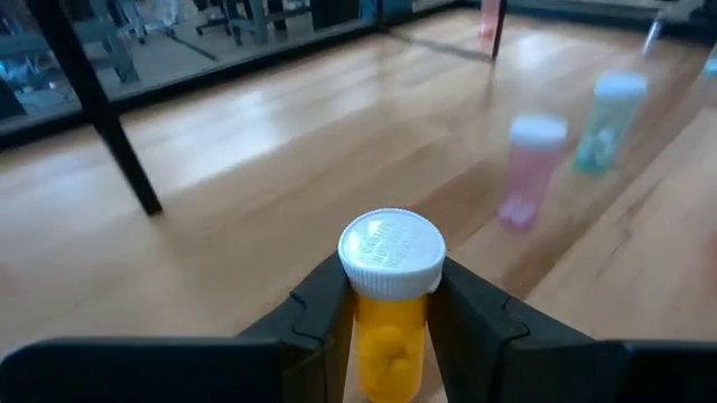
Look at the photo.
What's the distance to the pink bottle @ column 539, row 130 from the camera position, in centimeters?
Judging by eye, the pink bottle @ column 539, row 130 is 17.7cm from the camera.
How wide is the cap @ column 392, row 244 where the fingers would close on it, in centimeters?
Width-wise, the cap @ column 392, row 244 comes in at 2.5cm.
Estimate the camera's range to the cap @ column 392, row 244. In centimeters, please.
From the viewpoint of this photo, the cap @ column 392, row 244 is 8.9cm away.
